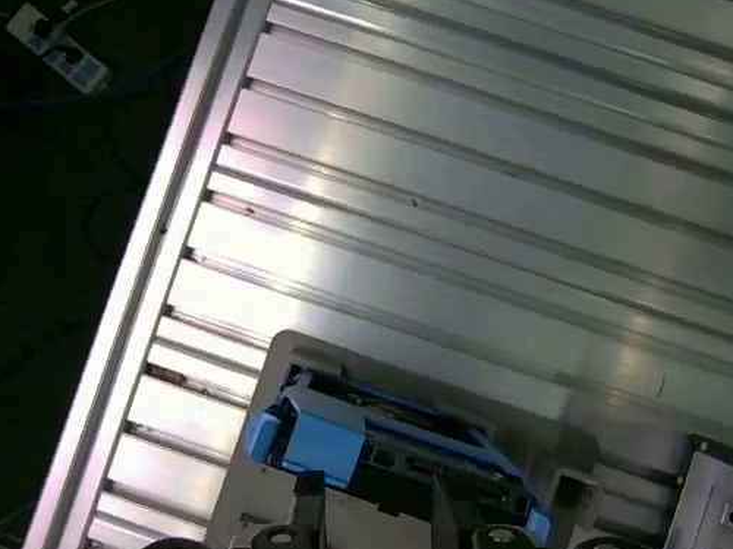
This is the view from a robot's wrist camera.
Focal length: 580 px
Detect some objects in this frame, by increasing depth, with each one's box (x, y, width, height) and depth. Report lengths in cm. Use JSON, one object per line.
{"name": "blue and black bracket", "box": [243, 366, 307, 177], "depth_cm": 21.9}
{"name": "white power strip", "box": [6, 3, 104, 91], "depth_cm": 121.2}

